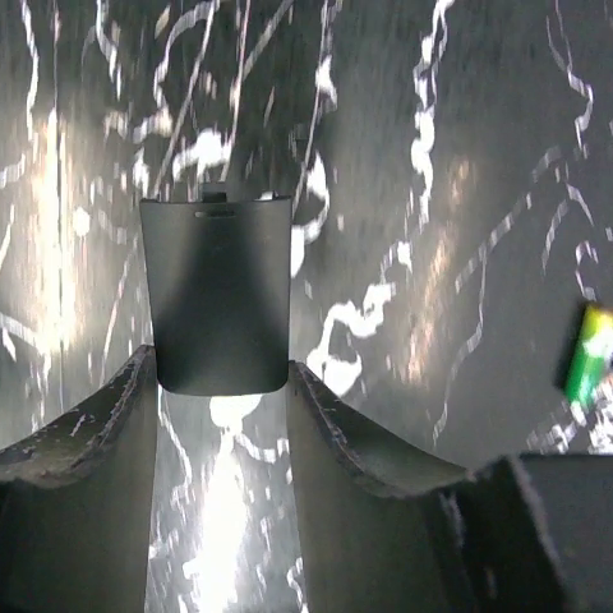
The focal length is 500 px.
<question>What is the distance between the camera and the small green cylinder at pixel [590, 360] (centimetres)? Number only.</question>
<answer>20.6</answer>
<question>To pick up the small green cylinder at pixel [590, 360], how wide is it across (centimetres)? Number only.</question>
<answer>1.3</answer>
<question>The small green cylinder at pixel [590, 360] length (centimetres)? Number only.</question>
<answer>4.2</answer>
